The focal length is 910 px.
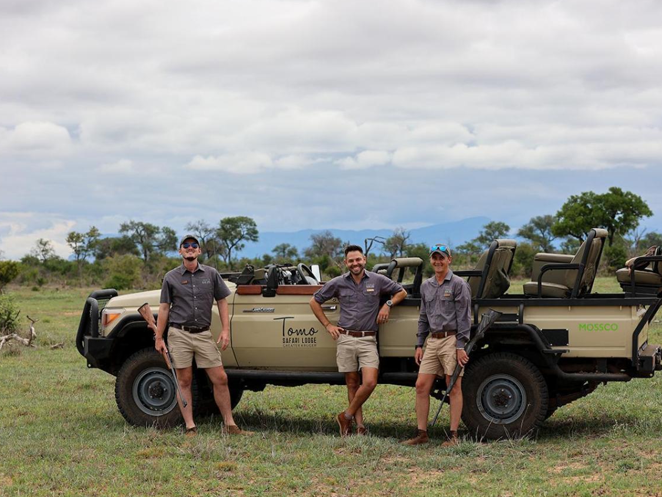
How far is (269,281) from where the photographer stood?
881 cm

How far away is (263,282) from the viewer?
909cm

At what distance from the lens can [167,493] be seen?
21.9 feet

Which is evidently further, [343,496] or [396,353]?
[396,353]

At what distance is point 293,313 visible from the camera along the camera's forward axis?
8.87 meters

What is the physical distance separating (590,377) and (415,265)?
7.24 ft

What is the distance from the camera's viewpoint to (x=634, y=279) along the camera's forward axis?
8390 mm

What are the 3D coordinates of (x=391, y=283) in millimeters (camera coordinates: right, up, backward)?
(563, -329, -8495)

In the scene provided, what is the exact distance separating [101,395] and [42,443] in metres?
3.39

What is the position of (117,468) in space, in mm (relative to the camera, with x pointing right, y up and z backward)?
(-1725, -1776, -7362)

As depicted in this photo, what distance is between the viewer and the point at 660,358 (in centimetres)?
859

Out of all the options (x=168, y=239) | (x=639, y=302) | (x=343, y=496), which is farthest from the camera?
(x=168, y=239)

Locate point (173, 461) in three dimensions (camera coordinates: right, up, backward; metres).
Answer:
(-1.30, -1.77, -7.56)

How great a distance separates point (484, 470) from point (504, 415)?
1.19 meters

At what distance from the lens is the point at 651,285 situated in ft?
28.2

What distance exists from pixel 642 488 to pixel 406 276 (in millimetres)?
13934

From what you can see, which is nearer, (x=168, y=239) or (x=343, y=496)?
(x=343, y=496)

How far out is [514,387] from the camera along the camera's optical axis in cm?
842

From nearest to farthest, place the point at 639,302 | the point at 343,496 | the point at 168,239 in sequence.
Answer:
1. the point at 343,496
2. the point at 639,302
3. the point at 168,239

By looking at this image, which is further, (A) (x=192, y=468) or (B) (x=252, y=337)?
(B) (x=252, y=337)

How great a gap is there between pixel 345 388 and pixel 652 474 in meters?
6.07

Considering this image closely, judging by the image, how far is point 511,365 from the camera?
835cm

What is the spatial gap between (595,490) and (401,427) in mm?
3180
